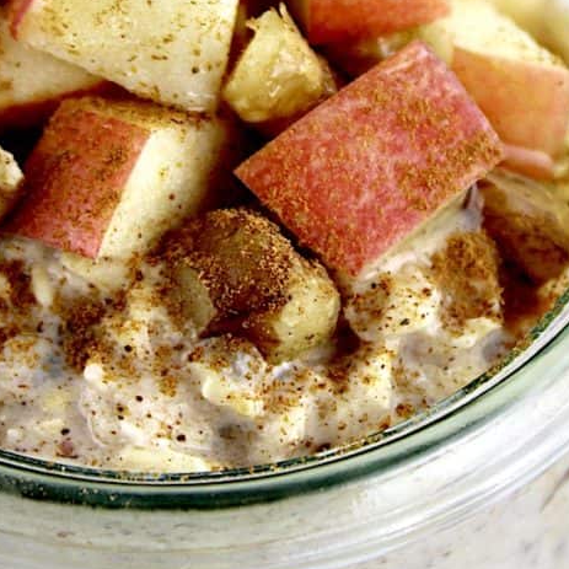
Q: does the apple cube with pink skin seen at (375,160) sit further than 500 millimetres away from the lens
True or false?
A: false
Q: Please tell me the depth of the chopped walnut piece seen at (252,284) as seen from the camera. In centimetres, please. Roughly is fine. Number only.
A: 22
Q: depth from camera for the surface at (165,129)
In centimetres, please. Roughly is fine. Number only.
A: 23
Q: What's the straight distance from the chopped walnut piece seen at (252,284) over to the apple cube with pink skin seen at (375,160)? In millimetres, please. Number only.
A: 15
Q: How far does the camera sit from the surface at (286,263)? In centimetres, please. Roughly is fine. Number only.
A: 22
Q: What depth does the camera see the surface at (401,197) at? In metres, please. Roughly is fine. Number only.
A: 0.23
